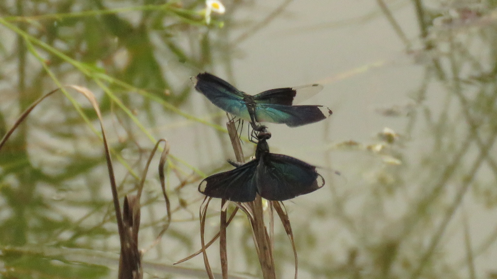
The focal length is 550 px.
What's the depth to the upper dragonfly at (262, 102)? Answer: That's 0.301 meters.
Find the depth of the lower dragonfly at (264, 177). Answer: About 0.269 meters.
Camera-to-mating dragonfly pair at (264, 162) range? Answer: Depth: 0.274 meters.
